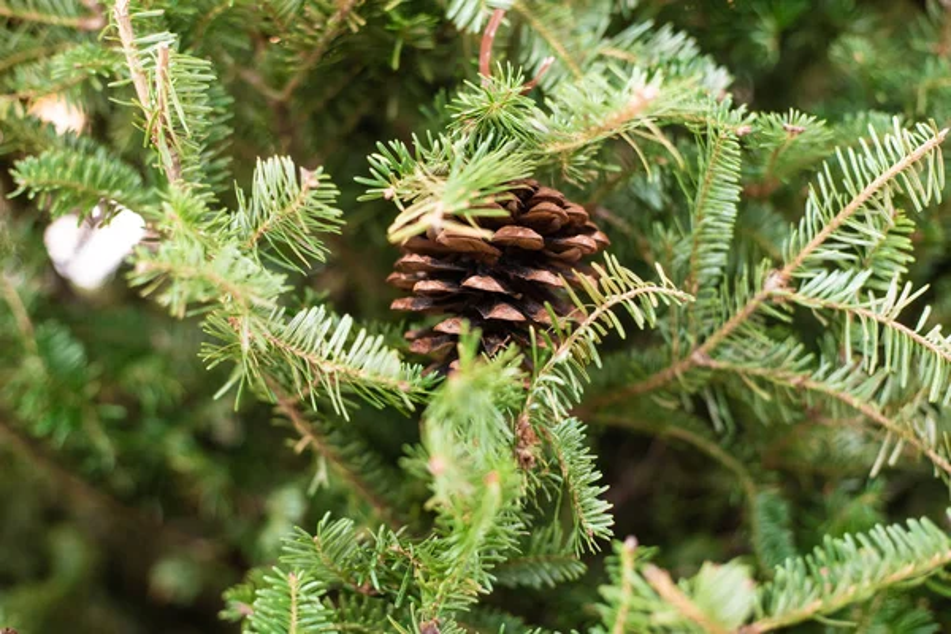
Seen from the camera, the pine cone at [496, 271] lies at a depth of 33.3 cm.
